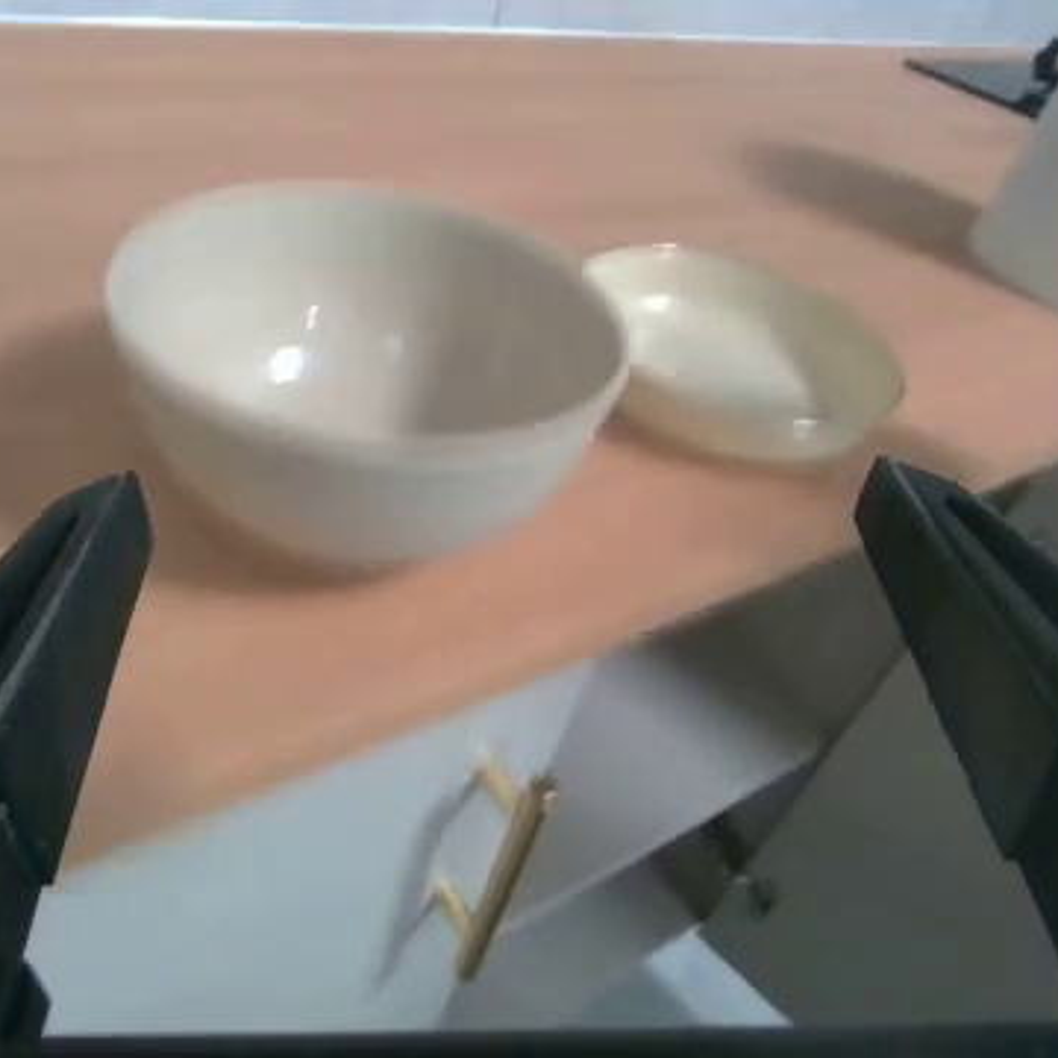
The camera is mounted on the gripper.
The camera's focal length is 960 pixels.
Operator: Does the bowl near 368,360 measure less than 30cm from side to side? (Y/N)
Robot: Y
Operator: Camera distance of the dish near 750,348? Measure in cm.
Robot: 44.2
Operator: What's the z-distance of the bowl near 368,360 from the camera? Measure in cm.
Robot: 32.8
